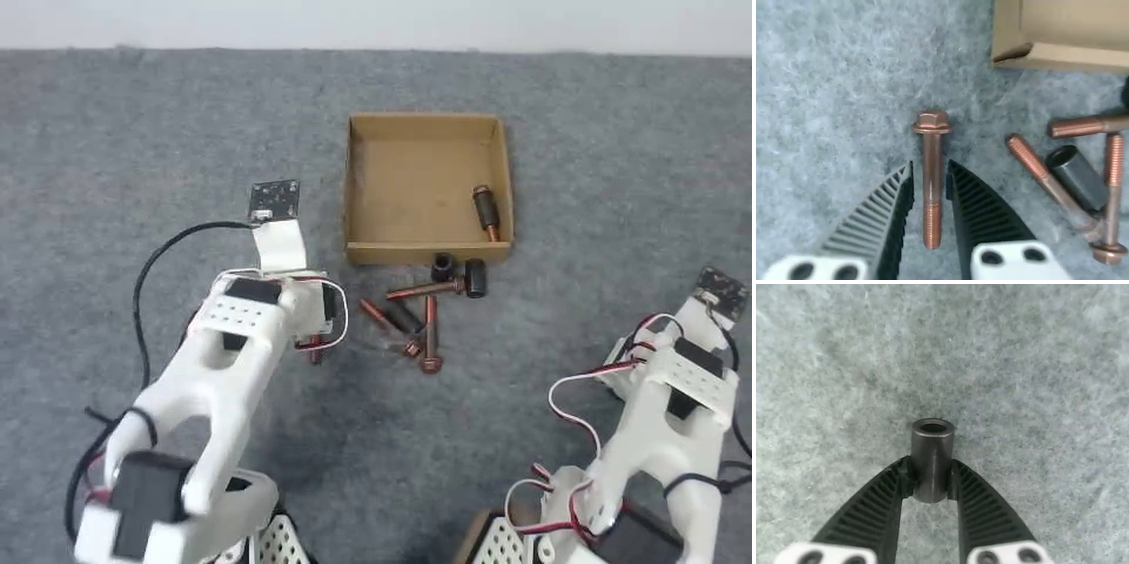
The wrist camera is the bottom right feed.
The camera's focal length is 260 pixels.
Let's figure out how wide the dark sleeve at pixel 932,441 is. [centimetres] The dark sleeve at pixel 932,441: about 1.7 cm.
How far does the dark sleeve at pixel 932,441 extend at its longest in centimetres? 4.1 cm end to end.
